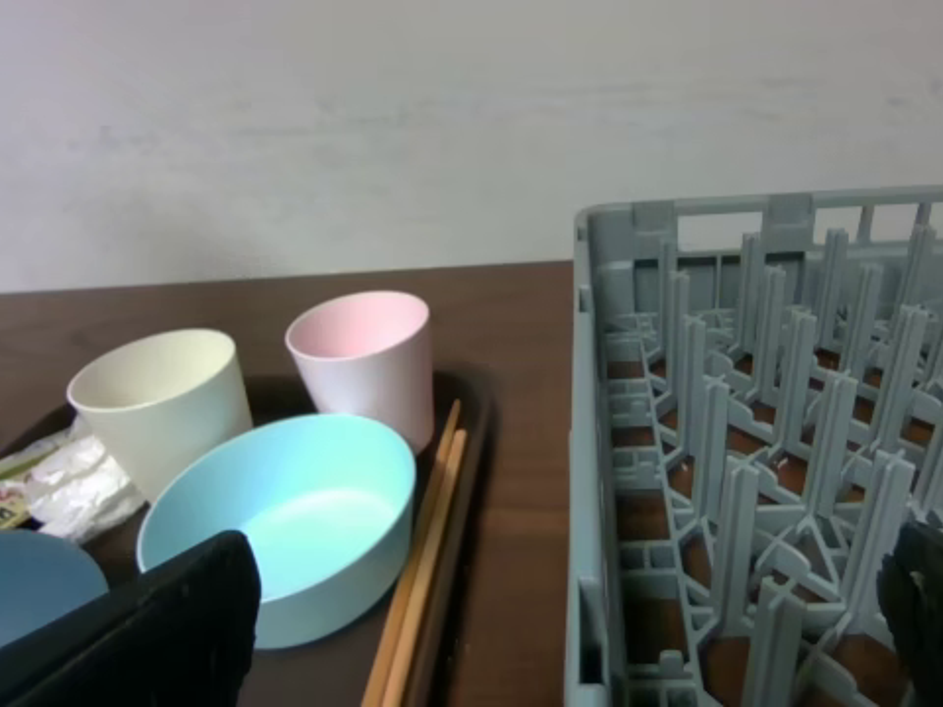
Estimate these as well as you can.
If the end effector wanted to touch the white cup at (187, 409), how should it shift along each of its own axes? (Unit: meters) The gripper should go 0.180 meters left, 0.080 meters down and 0.192 meters forward.
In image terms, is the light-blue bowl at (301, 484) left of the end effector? Yes.
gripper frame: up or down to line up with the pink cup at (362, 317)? For pointing at the pink cup at (362, 317), the required vertical shift in the tool frame is down.
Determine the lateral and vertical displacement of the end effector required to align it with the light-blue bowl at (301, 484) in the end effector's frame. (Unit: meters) It's 0.137 meters left and 0.131 meters down.
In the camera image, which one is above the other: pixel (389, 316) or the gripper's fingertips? In the camera image, pixel (389, 316) is above the gripper's fingertips.
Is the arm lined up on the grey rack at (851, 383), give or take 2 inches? No.
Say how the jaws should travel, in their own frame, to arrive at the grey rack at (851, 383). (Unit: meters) The fingertips will meet the grey rack at (851, 383) after a gripper-frame move of 0.122 meters right, 0.052 meters down and 0.167 meters forward.
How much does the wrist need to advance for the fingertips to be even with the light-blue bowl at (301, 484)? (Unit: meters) 0.202 meters or so.
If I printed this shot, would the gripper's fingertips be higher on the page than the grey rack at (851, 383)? No.
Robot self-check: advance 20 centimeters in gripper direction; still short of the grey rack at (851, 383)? No.
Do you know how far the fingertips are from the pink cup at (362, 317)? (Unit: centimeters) 30.8 centimeters.
